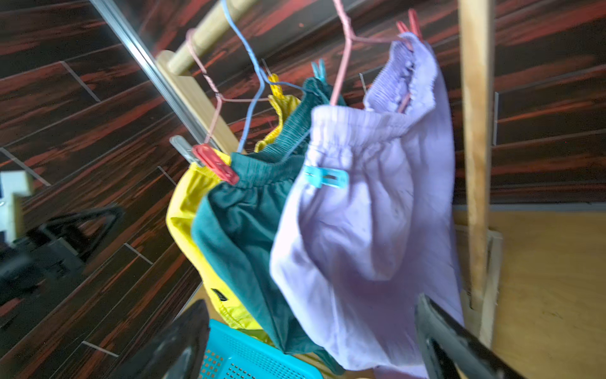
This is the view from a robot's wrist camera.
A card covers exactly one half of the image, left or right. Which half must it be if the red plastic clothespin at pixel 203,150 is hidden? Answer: left
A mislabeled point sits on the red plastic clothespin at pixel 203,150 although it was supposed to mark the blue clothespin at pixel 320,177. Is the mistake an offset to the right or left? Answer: left
